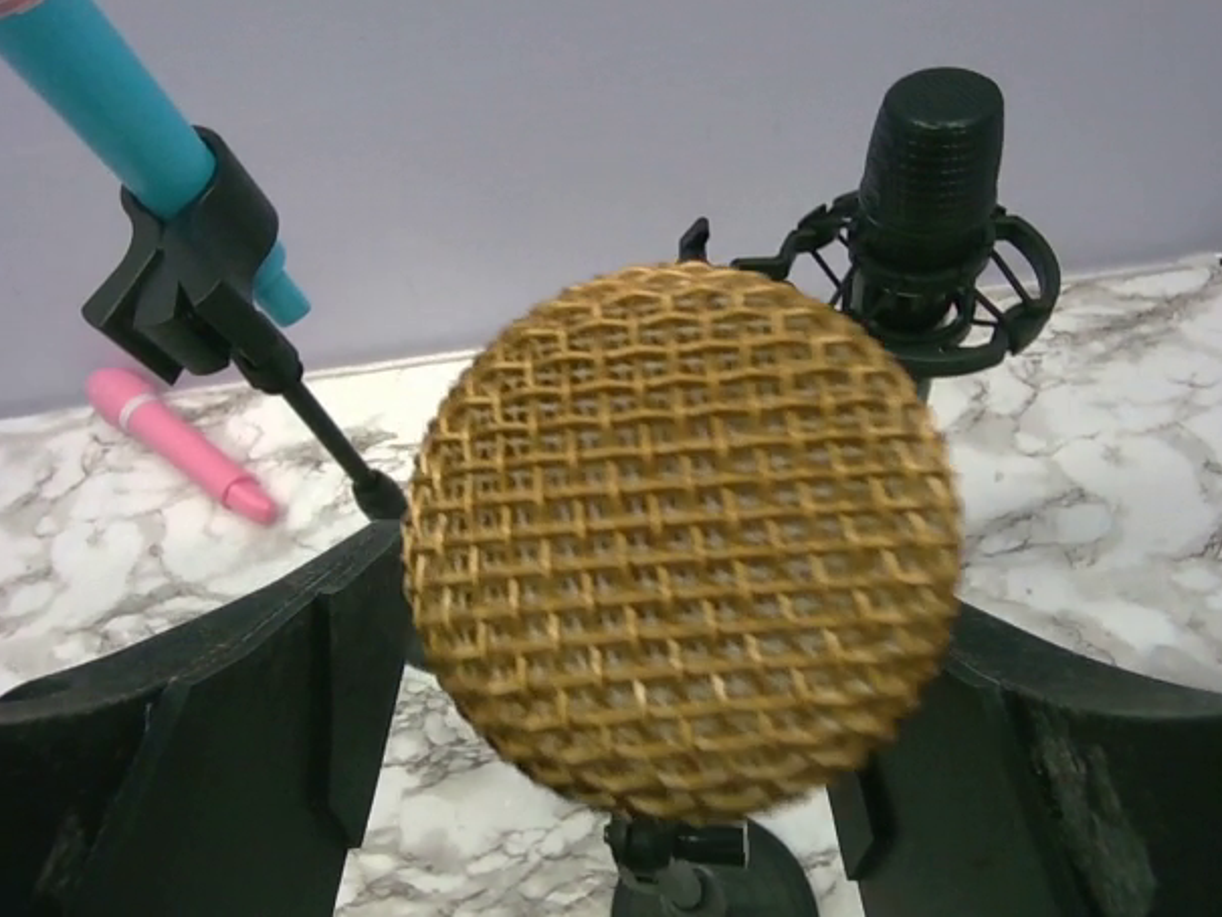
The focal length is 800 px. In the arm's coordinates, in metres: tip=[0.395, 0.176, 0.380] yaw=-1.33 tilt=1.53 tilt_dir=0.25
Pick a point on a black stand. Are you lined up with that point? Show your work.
Black stand: pixel (709, 885)
Where the gripper would land, going straight down: (725, 863)
Offset right in the picture ≈ 0.000 m
Offset up in the picture ≈ -0.028 m
Picture right, in the arm's axes = (cos(yaw), sin(yaw)) = (cos(-1.33), sin(-1.33)) = (0.238, -0.971)
Picture up, in the arm's axes = (-sin(yaw), cos(yaw)) = (0.971, 0.238)
Move = offset right × picture right + offset up × picture up = 0.000 × (0.238, -0.971) + (-0.028) × (0.971, 0.238) = (-0.027, -0.007) m
New position = tip + move = (0.395, 0.176) + (-0.027, -0.007) = (0.368, 0.169) m
Length of the move = √((-0.027)² + (-0.007)²) = 0.028 m
Lined up (within 0.02 m)? 0.028 ≥ 0.02, so no
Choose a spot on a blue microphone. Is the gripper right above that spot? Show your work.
Blue microphone: pixel (45, 27)
Where the gripper would land, going straight down: (725, 863)
Offset right in the picture ≈ -0.163 m
Offset up in the picture ≈ 0.166 m
Picture right, in the arm's axes = (cos(yaw), sin(yaw)) = (cos(-1.33), sin(-1.33)) = (0.238, -0.971)
Picture up, in the arm's axes = (-sin(yaw), cos(yaw)) = (0.971, 0.238)
Move = offset right × picture right + offset up × picture up = -0.163 × (0.238, -0.971) + 0.166 × (0.971, 0.238) = (0.122, 0.198) m
New position = tip + move = (0.395, 0.176) + (0.122, 0.198) = (0.517, 0.374) m
Length of the move = √(0.122² + 0.198²) = 0.233 m
Lined up (within 0.02 m)? 0.233 ≥ 0.02, so no
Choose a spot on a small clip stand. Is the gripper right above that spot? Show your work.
Small clip stand: pixel (174, 306)
Where the gripper would land, going straight down: (725, 863)
Offset right in the picture ≈ -0.160 m
Offset up in the picture ≈ 0.129 m
Picture right, in the arm's axes = (cos(yaw), sin(yaw)) = (cos(-1.33), sin(-1.33)) = (0.238, -0.971)
Picture up, in the arm's axes = (-sin(yaw), cos(yaw)) = (0.971, 0.238)
Move = offset right × picture right + offset up × picture up = -0.160 × (0.238, -0.971) + 0.129 × (0.971, 0.238) = (0.087, 0.186) m
New position = tip + move = (0.395, 0.176) + (0.087, 0.186) = (0.482, 0.362) m
Length of the move = √(0.087² + 0.186²) = 0.205 m
Lined up (within 0.02 m)? 0.205 ≥ 0.02, so no
